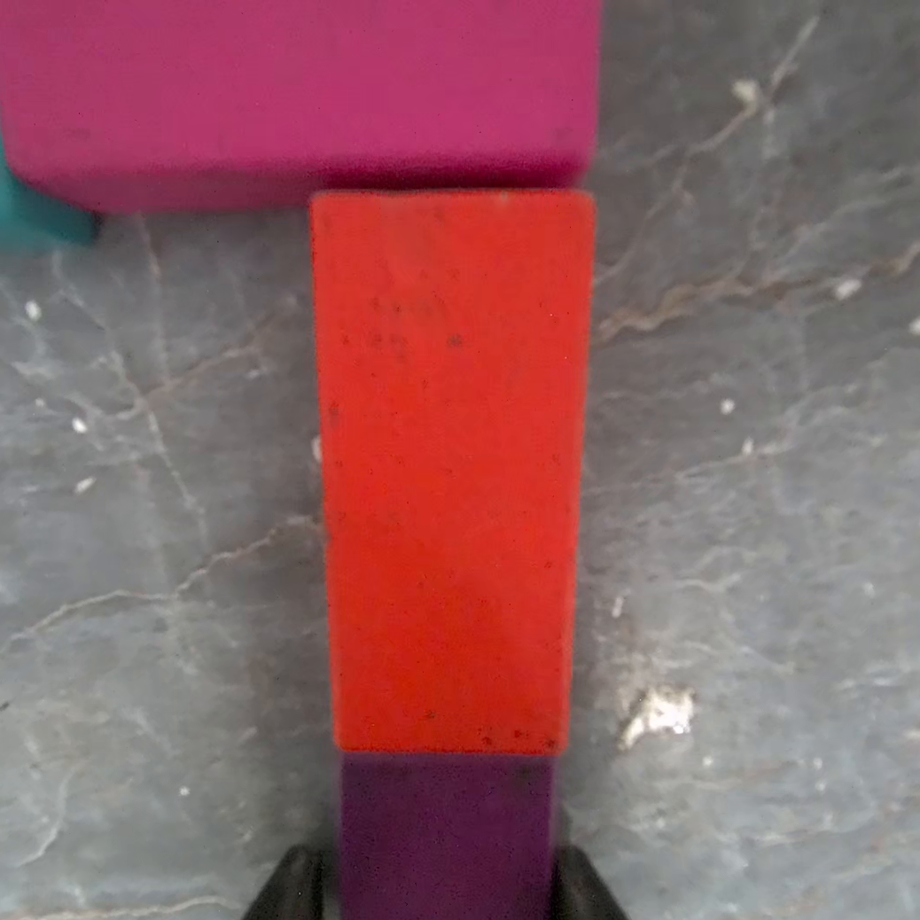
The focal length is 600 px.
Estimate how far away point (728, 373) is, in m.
0.078
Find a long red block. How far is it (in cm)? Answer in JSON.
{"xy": [448, 470], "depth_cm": 6.6}
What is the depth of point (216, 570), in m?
0.086
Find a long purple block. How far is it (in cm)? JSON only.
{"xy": [448, 902], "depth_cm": 8.0}
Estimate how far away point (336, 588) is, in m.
0.069
